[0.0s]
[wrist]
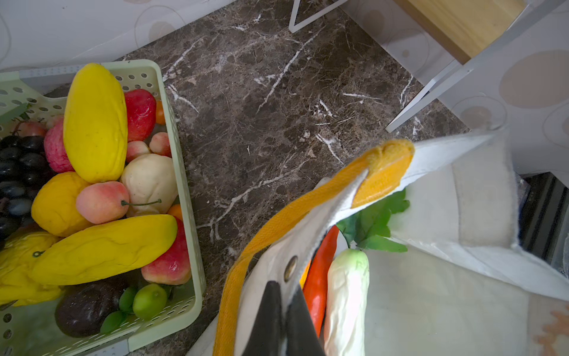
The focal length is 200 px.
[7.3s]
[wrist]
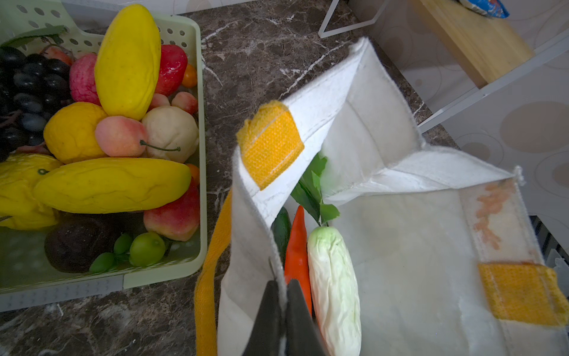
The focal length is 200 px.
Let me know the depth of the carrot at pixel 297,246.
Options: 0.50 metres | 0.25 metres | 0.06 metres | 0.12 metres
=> 0.25 metres
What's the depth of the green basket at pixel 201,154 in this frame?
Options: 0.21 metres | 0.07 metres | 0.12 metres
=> 0.21 metres
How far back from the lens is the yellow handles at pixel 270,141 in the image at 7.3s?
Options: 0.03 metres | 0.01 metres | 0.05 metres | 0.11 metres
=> 0.11 metres
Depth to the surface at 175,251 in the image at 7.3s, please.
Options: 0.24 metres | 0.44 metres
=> 0.24 metres
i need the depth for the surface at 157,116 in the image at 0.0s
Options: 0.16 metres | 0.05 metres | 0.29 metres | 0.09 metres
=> 0.29 metres
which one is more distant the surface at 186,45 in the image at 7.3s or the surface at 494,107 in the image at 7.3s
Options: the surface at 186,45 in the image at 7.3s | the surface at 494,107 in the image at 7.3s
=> the surface at 494,107 in the image at 7.3s
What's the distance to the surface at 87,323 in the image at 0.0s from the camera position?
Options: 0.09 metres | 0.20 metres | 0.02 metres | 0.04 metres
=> 0.20 metres
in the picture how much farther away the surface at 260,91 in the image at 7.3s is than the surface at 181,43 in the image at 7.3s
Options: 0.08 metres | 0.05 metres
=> 0.08 metres
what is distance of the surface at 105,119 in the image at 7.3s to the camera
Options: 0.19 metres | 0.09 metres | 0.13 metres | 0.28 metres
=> 0.19 metres
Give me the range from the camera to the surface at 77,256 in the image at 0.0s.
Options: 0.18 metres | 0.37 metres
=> 0.18 metres
